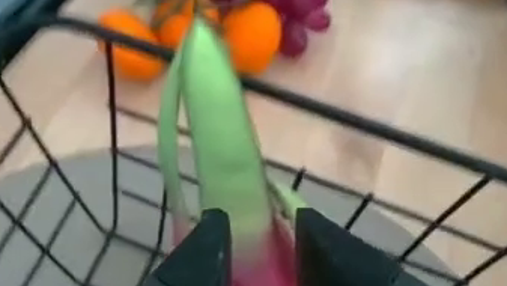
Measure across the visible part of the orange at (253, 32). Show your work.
Physical size: about 4.1 cm
Edges: (244, 4), (266, 68)
Size in the image = sqrt((266 - 244)^2 + (68 - 4)^2) = 68 px
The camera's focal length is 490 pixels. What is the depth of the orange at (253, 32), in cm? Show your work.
Distance from the camera = focal length * physical size / size in the image = 490 * 4.1 / 68 = 29.5 cm
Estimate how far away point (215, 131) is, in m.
0.136
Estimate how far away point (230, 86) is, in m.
0.137
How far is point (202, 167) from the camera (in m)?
0.137
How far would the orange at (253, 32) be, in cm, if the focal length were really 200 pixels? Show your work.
Distance from the camera = focal length * physical size / size in the image = 200 * 4.1 / 68 = 12.1 cm
